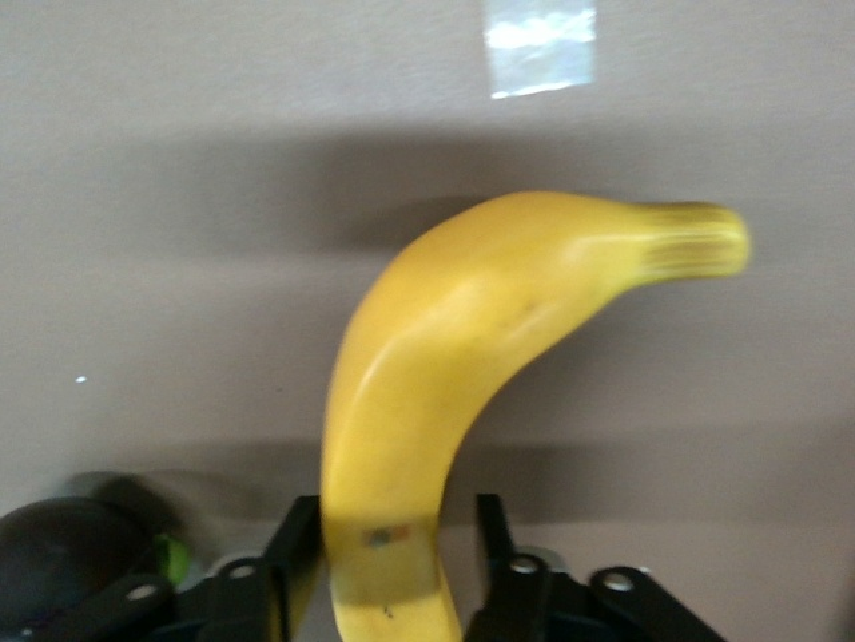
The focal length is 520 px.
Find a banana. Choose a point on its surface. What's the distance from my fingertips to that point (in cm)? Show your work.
Where the fingertips would meet: pixel (399, 522), depth ≈ 16.4 cm
Banana: pixel (502, 280), depth ≈ 10.5 cm
Forward = object depth - fingertip depth = 10.5 - 16.4 = -5.9 cm
Right of the fingertips ≈ 2.5 cm
Down from the fingertips ≈ -7.2 cm
Distance = sqrt(forward^2 + right^2 + down^2) = sqrt((-5.9)^2 + 2.5^2 + (-7.2)^2) = 9.6 cm
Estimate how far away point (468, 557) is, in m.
0.176
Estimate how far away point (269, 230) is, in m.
0.137
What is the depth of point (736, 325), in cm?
14.2
